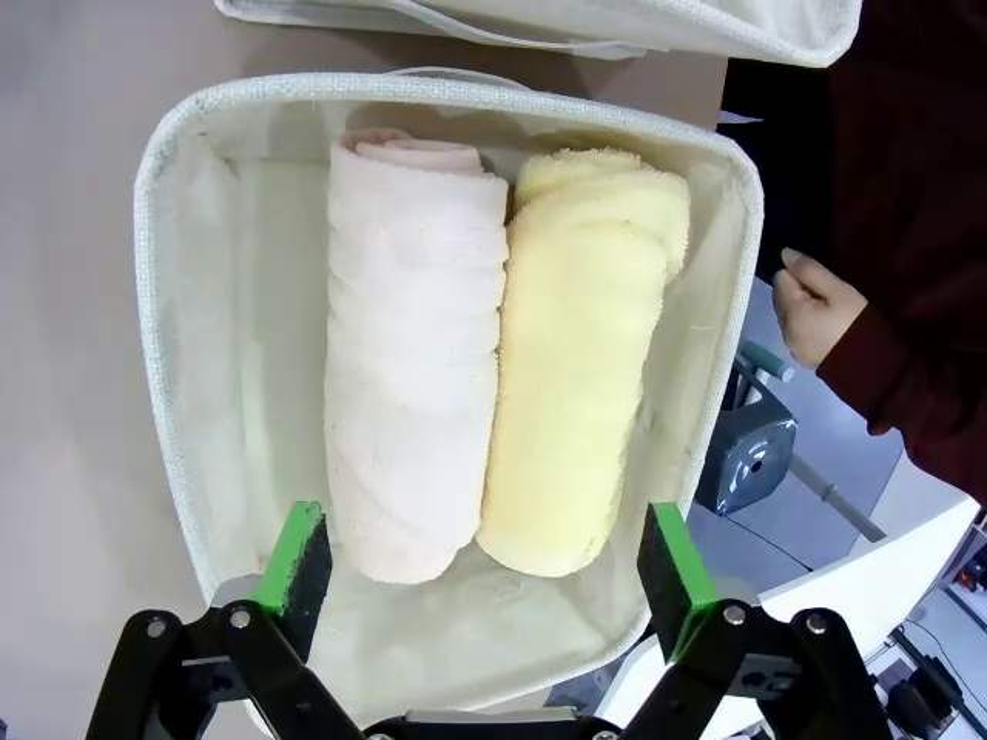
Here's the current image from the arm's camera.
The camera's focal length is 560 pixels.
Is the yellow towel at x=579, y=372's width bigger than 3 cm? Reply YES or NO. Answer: YES
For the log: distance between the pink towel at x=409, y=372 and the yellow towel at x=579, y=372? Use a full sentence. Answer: A string stretched from the pink towel at x=409, y=372 to the yellow towel at x=579, y=372 would measure 7.2 cm.
